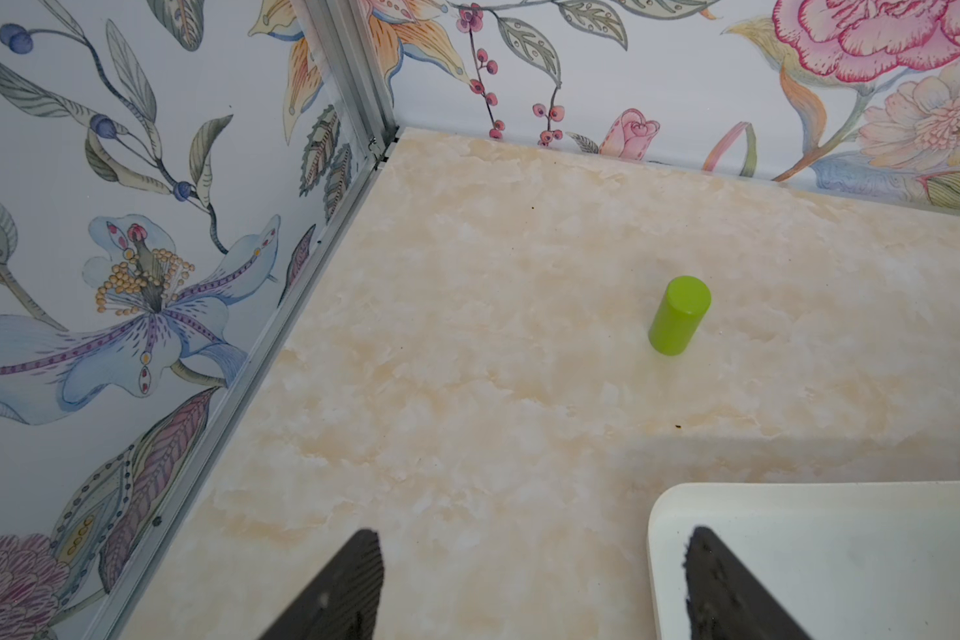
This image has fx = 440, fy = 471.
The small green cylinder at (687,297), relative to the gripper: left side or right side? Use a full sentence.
With the gripper as reference, the small green cylinder at (687,297) sits to the right.
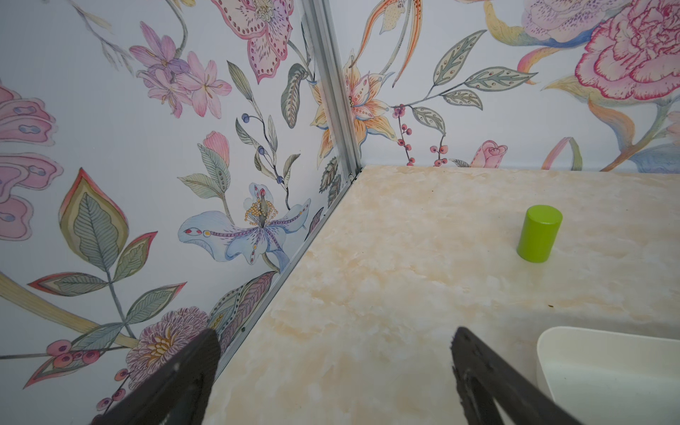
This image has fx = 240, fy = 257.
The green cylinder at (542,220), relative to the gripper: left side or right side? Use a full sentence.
With the gripper as reference, the green cylinder at (542,220) sits to the right.
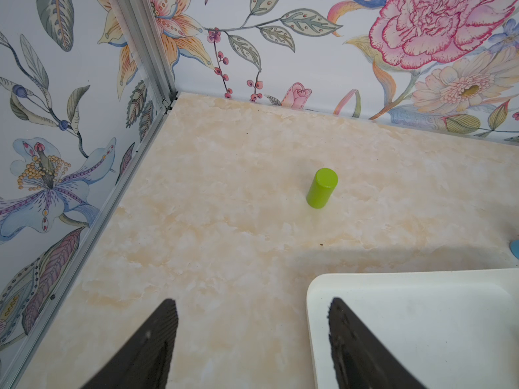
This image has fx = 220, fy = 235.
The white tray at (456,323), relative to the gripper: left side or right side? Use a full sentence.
With the gripper as reference, the white tray at (456,323) sits to the right.
